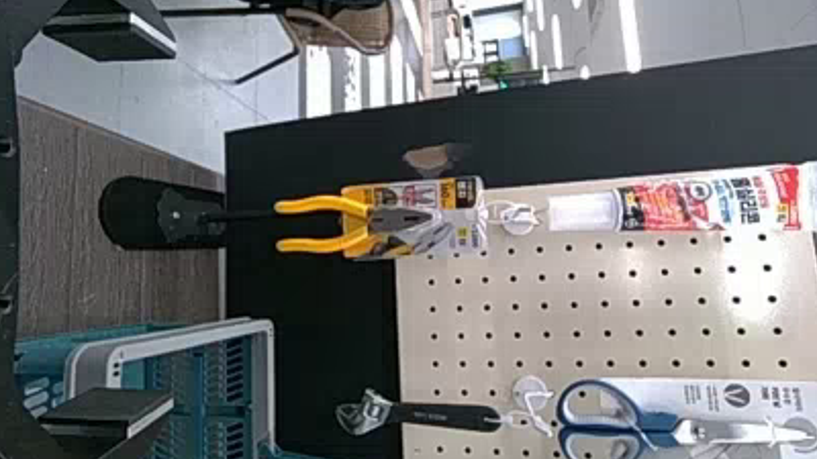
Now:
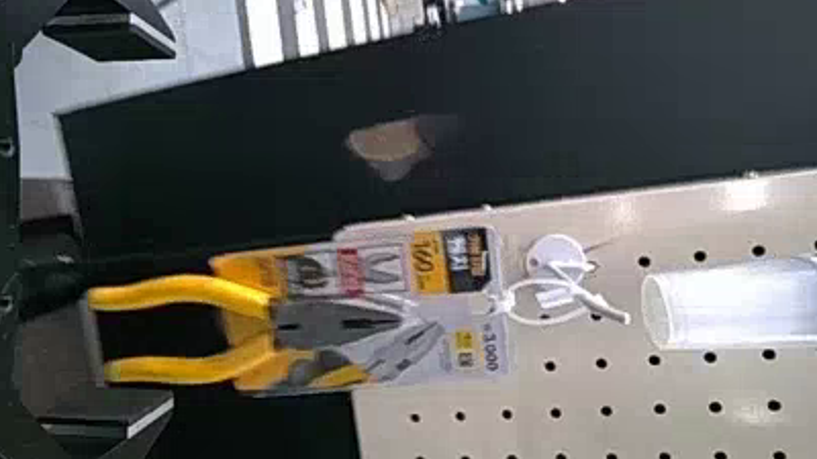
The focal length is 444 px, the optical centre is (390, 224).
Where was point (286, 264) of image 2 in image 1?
[378, 192]
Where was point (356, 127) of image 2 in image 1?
[410, 148]
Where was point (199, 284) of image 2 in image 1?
[333, 200]
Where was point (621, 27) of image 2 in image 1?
[564, 102]
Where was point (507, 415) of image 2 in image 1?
[487, 310]
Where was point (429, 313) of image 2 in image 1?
[446, 218]
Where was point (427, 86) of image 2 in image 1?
[454, 128]
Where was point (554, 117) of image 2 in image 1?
[525, 148]
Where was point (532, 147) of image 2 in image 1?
[512, 164]
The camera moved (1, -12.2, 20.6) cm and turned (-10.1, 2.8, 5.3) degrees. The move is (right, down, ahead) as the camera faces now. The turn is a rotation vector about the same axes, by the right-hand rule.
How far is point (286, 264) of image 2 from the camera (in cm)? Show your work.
In image 1: (378, 192)
Lens distortion: small
With the camera's turn undone = (378, 192) rotated by (10.1, -2.8, -5.3) degrees = (349, 114)
Shift in y = 114 - 264 = -150 px
Pixels from centre = 114 - 224 = -110 px
Depth = (focal length * move down - pixels from centre * move ahead) / shift = (444 * (-12.2) - (-110) * 20.6) / (-150) = (-5416.8 - (-2266)) / (-150) = -3150.8 / (-150) = 21.0 cm
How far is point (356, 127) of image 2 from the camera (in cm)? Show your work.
In image 1: (410, 148)
Lens distortion: small
With the camera's turn undone = (410, 148) rotated by (10.1, -2.8, -5.3) degrees = (378, 64)
Shift in y = 64 - 127 = -63 px
Pixels from centre = 64 - 224 = -160 px
Depth = (focal length * move down - pixels from centre * move ahead) / shift = (444 * (-12.2) - (-160) * 20.6) / (-63) = (-5416.8 - (-3296)) / (-63) = -2120.8 / (-63) = 33.7 cm
